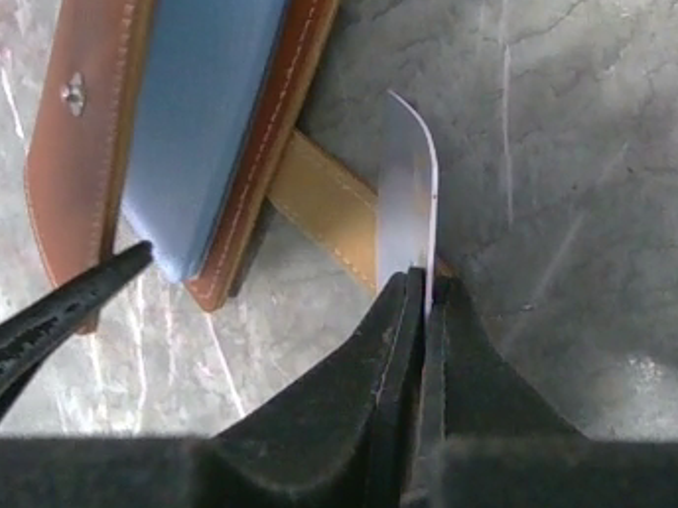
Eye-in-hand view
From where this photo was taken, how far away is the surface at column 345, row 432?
roughly 0.082 m

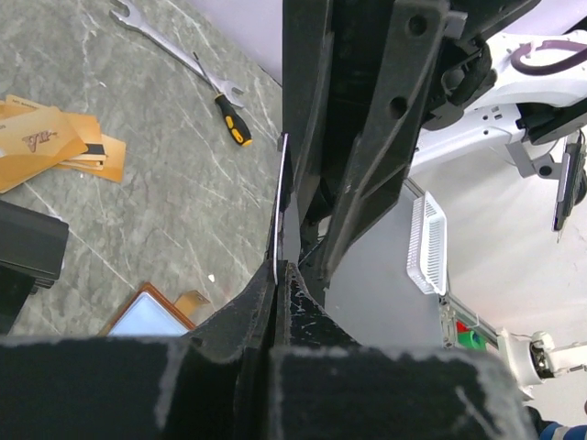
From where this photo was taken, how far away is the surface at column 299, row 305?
roughly 0.097 m

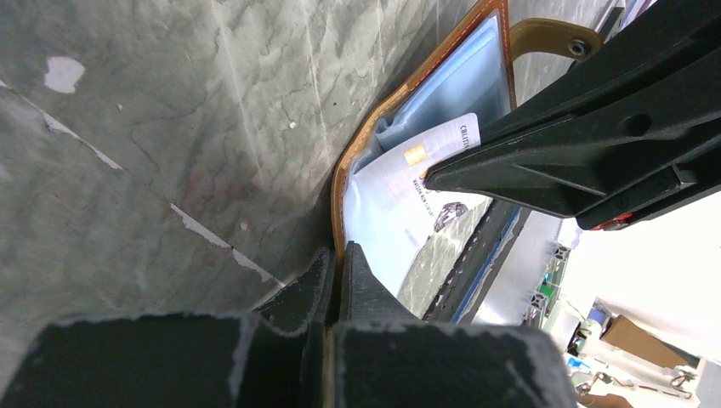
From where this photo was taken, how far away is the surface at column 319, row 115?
roughly 0.128 m

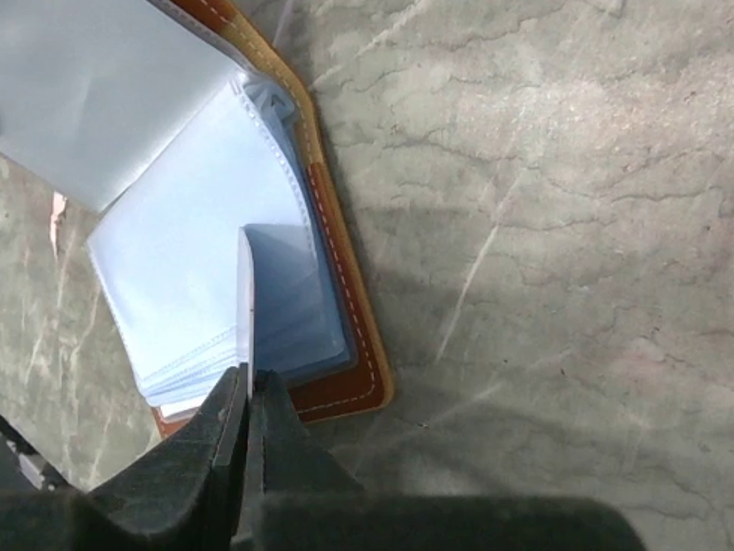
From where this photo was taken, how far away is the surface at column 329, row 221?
roughly 0.151 m

